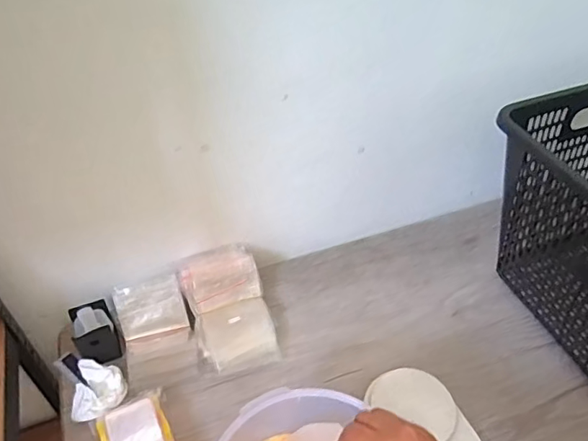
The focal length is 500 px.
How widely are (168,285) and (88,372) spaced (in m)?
0.167

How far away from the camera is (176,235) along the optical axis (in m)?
0.799

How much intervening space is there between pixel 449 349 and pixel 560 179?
0.996ft

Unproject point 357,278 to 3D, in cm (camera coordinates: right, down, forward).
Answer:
(11.2, 10.2, 88.4)

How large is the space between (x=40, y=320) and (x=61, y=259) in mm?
104

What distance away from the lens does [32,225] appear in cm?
73.3

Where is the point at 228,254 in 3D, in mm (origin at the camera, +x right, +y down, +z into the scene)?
(-106, 55, 806)

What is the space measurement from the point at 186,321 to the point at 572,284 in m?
0.567

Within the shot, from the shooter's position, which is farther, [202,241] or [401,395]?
[202,241]

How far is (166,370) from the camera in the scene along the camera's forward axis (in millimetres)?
730

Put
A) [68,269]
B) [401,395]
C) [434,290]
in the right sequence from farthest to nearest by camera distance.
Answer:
[434,290] → [68,269] → [401,395]

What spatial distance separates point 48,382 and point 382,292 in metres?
0.583

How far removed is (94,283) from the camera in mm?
788

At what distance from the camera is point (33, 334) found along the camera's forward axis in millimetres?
777

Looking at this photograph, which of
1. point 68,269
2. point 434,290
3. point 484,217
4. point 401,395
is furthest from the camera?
point 484,217

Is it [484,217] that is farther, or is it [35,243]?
[484,217]

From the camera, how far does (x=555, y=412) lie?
2.318 ft

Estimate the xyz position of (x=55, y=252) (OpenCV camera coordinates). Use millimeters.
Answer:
(-365, 49, 758)

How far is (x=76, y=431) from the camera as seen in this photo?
2.224 feet

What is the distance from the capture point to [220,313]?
2.535 ft

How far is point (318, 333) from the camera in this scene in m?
0.805

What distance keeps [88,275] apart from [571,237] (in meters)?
0.700

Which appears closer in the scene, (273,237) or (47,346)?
(47,346)
